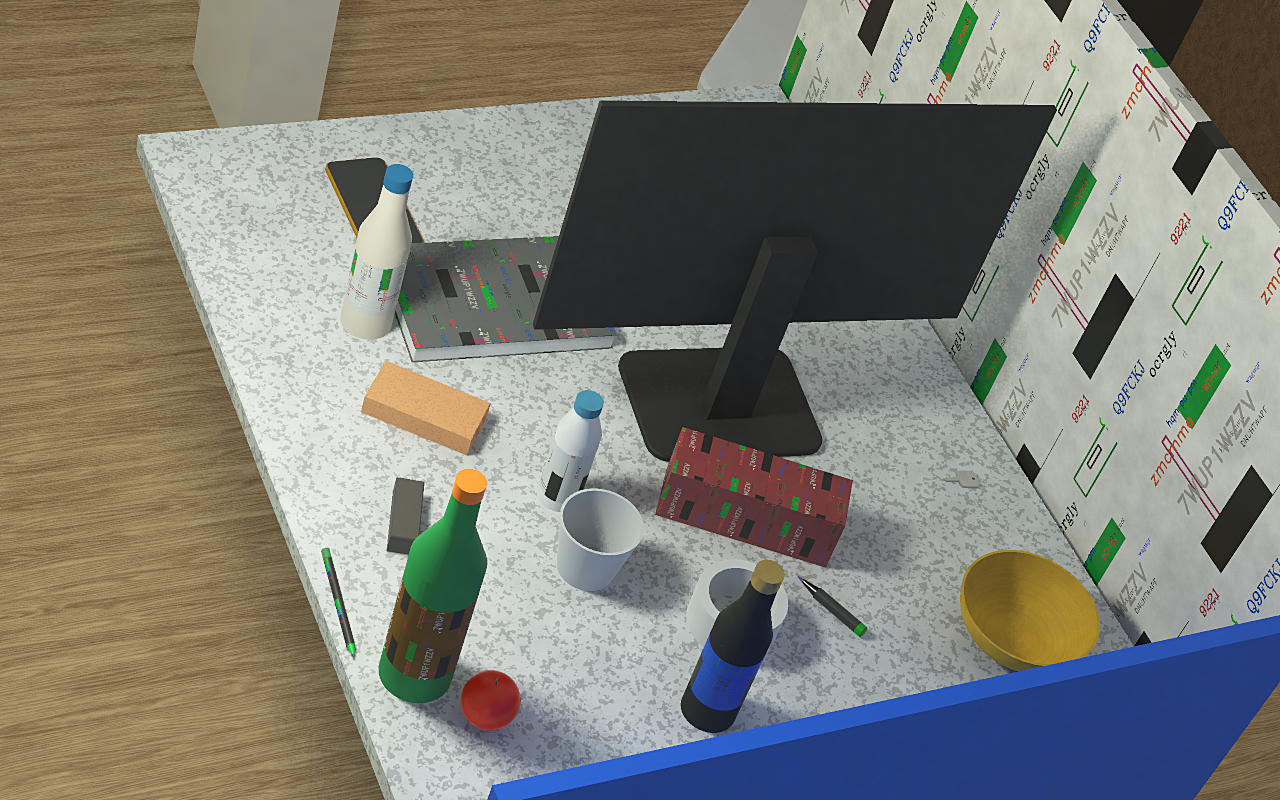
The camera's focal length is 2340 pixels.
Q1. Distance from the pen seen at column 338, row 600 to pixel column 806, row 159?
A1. 67 centimeters

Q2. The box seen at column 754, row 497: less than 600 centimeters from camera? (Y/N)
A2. Y

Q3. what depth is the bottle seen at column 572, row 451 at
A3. 251 centimeters

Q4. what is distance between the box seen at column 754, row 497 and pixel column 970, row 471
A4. 34 centimeters

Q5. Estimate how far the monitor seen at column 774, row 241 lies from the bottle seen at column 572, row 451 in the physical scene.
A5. 32 centimeters

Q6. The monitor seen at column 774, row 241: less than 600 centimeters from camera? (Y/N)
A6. Y

